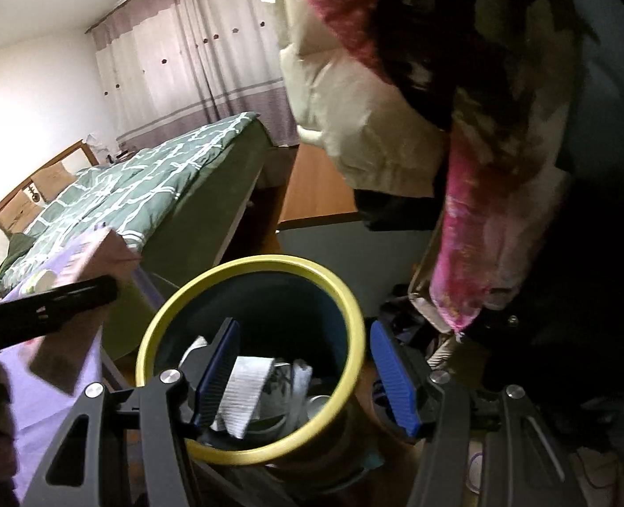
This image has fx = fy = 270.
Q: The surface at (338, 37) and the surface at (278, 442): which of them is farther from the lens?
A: the surface at (278, 442)
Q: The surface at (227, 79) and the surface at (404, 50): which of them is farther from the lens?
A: the surface at (227, 79)
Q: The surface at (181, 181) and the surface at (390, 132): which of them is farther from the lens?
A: the surface at (181, 181)
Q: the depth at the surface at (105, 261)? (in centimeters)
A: 14.7cm
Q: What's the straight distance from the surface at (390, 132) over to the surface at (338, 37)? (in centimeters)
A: 7.8cm
